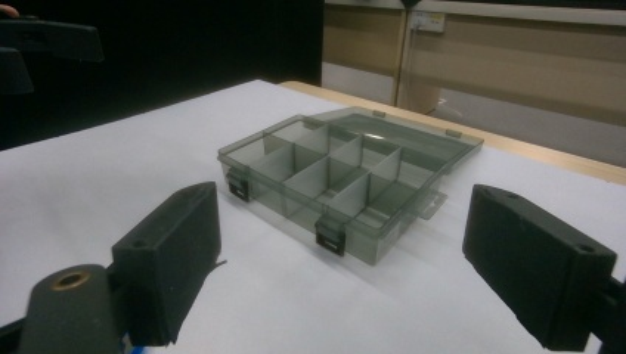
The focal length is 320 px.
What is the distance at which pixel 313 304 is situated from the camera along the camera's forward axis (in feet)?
0.749

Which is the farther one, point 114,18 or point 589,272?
point 114,18

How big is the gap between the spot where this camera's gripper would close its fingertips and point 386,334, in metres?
0.142

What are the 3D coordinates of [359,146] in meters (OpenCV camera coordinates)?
(0.053, -0.034, 0.363)

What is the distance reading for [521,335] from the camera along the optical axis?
0.682 feet

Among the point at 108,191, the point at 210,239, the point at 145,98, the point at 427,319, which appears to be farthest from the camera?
the point at 145,98

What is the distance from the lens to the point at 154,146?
1.439 feet

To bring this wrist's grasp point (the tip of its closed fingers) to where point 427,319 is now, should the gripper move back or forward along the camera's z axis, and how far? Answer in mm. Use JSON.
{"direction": "forward", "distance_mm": 105}

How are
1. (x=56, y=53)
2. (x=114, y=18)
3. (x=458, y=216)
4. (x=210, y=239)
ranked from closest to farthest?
(x=210, y=239) < (x=56, y=53) < (x=458, y=216) < (x=114, y=18)

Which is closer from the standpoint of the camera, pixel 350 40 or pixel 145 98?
pixel 145 98

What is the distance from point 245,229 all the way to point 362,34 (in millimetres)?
1995

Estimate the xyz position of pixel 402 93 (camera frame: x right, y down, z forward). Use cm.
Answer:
(56.9, -52.8, 202.9)

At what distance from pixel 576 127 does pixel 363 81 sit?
1.412 meters

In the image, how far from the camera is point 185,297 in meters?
0.071

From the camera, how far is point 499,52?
1349 millimetres

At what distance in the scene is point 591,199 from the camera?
33.0cm

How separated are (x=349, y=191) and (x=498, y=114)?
87.79 inches

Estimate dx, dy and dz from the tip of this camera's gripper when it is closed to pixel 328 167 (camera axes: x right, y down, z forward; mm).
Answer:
(8, -16, 216)

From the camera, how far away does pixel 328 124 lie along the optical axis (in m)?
0.391

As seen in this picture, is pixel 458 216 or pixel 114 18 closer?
pixel 458 216

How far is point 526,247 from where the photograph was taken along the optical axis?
7.3 cm

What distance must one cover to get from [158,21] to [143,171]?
0.512 meters

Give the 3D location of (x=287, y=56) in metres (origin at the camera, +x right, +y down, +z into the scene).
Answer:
(-0.088, -0.418, 1.115)

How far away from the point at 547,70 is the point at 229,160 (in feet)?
4.385

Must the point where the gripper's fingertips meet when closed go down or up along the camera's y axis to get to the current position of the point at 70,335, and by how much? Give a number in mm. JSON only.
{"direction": "down", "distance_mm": 16}

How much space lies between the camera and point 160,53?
737 millimetres

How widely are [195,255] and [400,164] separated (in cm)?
29.9
